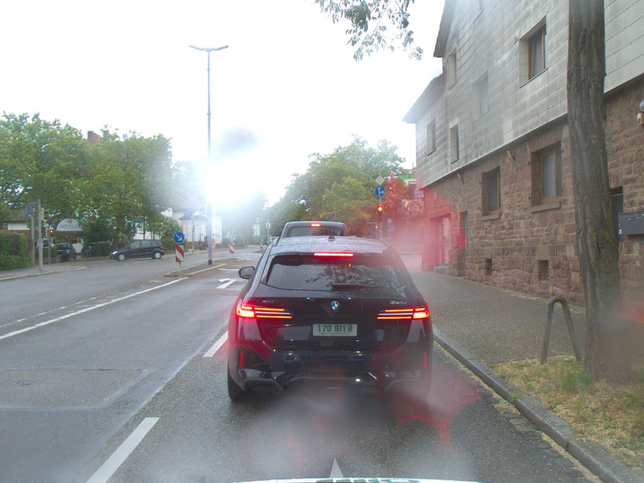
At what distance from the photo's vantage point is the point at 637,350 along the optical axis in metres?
5.65

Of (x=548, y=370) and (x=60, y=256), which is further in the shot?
(x=60, y=256)

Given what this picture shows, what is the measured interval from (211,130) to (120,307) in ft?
62.9

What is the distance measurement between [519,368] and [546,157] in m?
9.03

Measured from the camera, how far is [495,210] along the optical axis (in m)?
18.6

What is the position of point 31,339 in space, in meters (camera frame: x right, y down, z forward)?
(-4.34, 1.39, 9.80)

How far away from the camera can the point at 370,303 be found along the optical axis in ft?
17.5

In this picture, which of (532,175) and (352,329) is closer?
(352,329)

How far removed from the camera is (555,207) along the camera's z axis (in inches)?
541

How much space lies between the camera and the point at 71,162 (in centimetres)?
5475

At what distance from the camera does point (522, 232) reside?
52.0 feet

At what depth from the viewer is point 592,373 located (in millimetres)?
5635

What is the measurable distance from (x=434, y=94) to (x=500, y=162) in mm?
6188

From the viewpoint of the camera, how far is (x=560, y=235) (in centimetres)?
1360

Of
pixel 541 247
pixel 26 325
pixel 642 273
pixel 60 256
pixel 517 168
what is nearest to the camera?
pixel 642 273

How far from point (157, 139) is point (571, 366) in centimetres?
5659

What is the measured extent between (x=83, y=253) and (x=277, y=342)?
55.4m

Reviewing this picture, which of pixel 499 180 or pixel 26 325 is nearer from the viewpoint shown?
pixel 26 325

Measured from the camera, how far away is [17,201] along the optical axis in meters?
56.0

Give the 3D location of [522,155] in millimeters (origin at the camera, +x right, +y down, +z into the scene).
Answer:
(4862, -1981, 15664)

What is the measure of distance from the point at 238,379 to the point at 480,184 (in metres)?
15.2

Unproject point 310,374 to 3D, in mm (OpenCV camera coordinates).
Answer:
(-93, 1022, 5242)

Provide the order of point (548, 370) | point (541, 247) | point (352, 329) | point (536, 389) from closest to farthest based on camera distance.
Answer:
point (352, 329) < point (536, 389) < point (548, 370) < point (541, 247)
